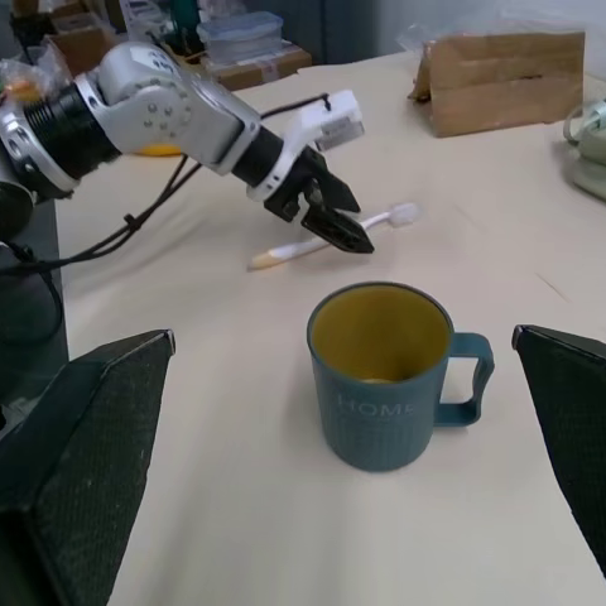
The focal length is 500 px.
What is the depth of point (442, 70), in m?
0.614
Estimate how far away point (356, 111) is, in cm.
38.8
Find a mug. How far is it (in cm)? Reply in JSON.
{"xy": [384, 341], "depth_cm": 31.1}
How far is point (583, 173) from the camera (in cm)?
52.5
